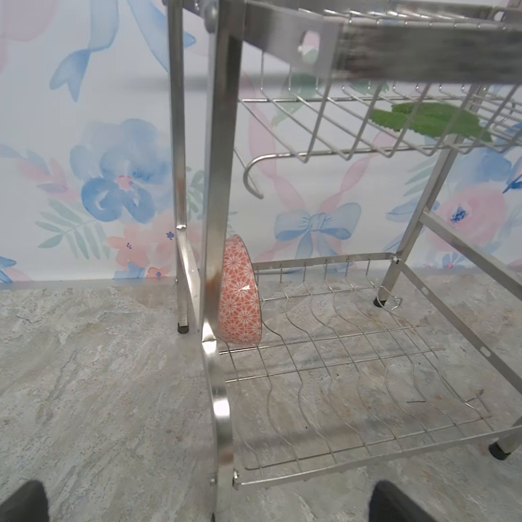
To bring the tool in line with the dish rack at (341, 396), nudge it right.
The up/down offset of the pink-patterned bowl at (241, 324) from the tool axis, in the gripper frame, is 8 cm down.
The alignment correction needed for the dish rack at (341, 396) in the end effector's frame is 16 cm right and 18 cm down.
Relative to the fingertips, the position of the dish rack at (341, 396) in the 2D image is higher.
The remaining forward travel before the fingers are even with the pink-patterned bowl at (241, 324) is 23 cm.
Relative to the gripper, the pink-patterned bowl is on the right.
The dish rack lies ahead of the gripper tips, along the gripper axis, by 25 cm.
